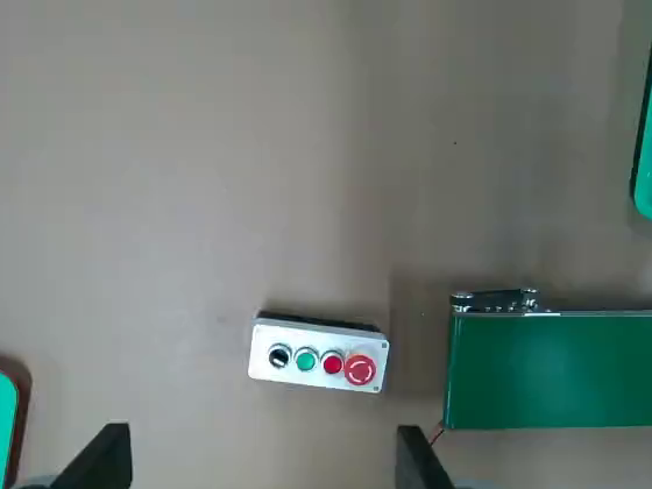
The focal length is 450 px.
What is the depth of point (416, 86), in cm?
56.9
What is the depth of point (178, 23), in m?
0.55
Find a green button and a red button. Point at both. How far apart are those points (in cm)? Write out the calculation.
Green button: at (305, 361), depth ≈ 55.4 cm
Red button: at (360, 366), depth ≈ 54.7 cm
Difference across the image ≈ 6.6 cm
Depth difference = 55.4 - 54.7 = 0.7 cm
Distance = sqrt(difference across the image^2 + depth difference^2) = sqrt(6.6^2 + 0.7^2) = 6.6 cm
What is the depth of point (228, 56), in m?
0.56
